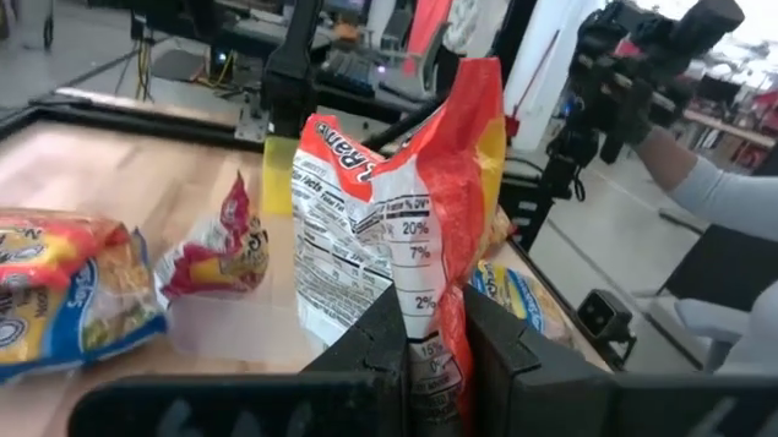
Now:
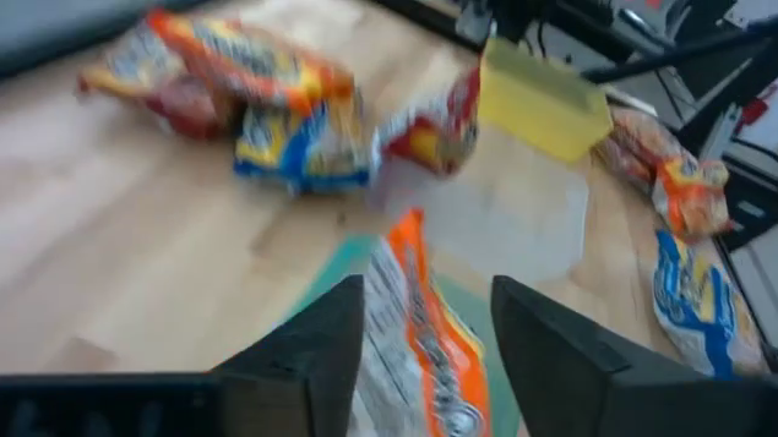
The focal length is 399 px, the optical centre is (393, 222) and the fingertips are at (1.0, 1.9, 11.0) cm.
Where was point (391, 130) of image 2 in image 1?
[169, 269]
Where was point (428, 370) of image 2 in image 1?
out of view
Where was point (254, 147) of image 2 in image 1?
[2, 348]
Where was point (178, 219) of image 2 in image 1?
out of view
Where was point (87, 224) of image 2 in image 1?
out of view
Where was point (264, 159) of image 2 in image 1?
[17, 357]
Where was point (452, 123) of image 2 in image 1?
[231, 239]
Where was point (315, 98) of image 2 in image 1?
[72, 265]
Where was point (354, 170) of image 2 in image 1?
[147, 320]
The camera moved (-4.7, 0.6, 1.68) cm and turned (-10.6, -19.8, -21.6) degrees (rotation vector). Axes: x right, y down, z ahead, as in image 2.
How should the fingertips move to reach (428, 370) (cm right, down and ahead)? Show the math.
Same point in image 1: out of view, so can't triangulate
Depth ≈ 19.5 cm
Right of the camera = (x − centre x) × depth / focal length = (428 − 393) × 19.5 / 399 = 1.7 cm
Down from the camera = (y − centre y) × depth / focal length = (370 − 222) × 19.5 / 399 = 7.2 cm
Offset = (right, down, depth) − fingertips = (1.7, 7.2, 19.5) − (1.0, 1.9, 11.0) = (0.7, 5.3, 8.5) cm
If I closed now, would that point be between the fingertips? no
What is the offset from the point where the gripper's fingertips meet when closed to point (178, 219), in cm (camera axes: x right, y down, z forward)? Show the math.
Same point in image 1: out of view, so can't triangulate
Depth ≈ 28.5 cm
Right of the camera = (x − centre x) × depth / focal length = (178 − 393) × 28.5 / 399 = -15.4 cm
Down from the camera = (y − centre y) × depth / focal length = (219 − 222) × 28.5 / 399 = -0.2 cm
Offset = (right, down, depth) − fingertips = (-15.4, -0.2, 28.5) − (1.0, 1.9, 11.0) = (-16.4, -2.1, 17.5) cm
If I closed now, would that point be between the fingertips? no
